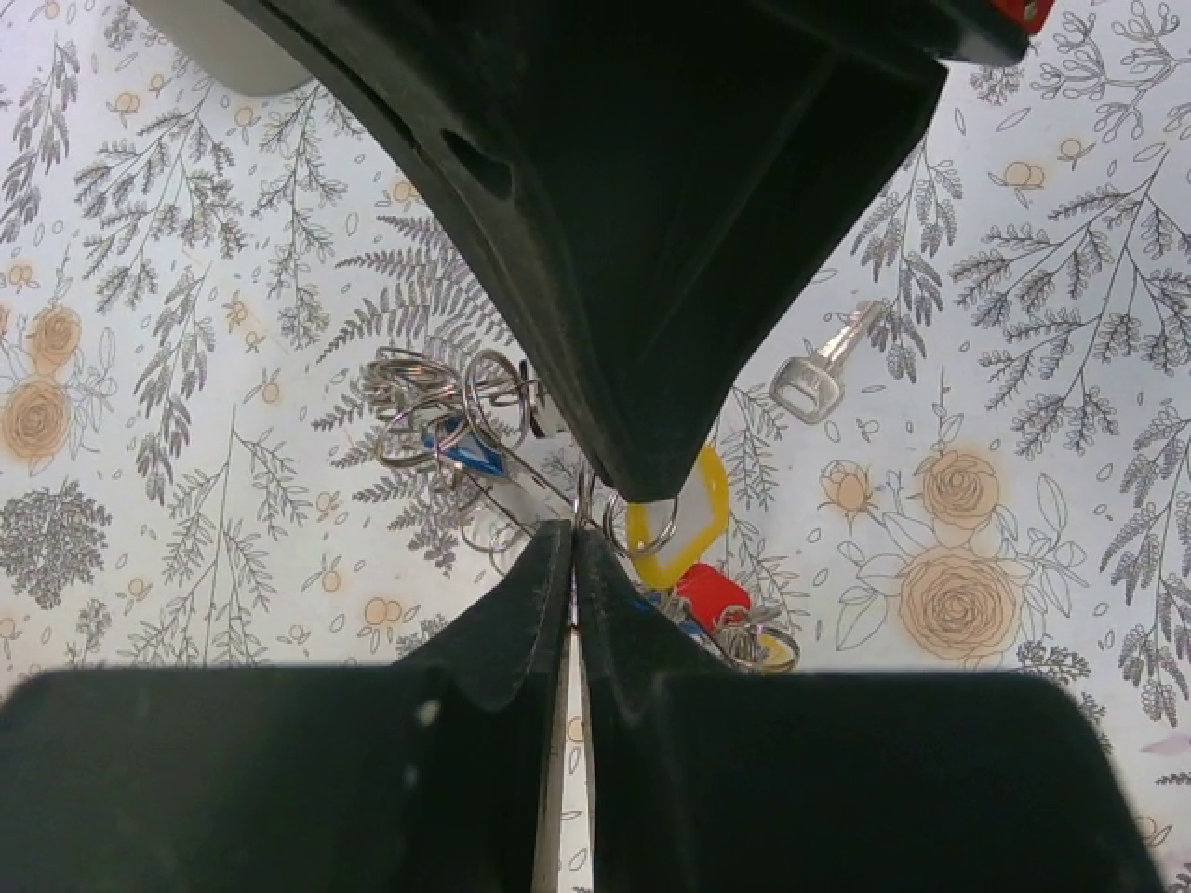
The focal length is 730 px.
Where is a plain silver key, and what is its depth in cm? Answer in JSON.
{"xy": [808, 389], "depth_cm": 27.7}
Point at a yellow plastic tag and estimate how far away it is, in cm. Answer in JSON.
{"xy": [696, 512], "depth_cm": 16.4}
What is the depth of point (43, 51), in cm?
36.9
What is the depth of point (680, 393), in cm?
12.1
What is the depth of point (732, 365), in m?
0.12
